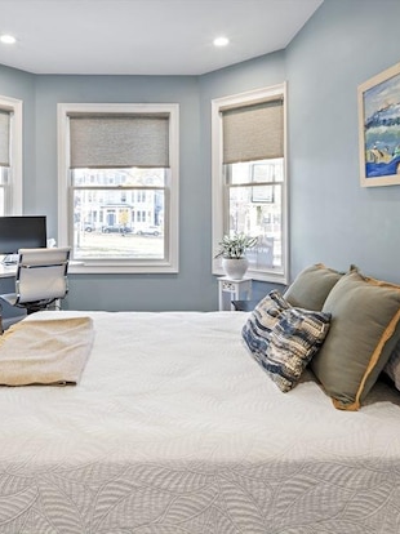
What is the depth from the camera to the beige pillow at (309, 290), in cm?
207.6
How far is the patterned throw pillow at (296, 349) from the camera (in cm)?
164.1
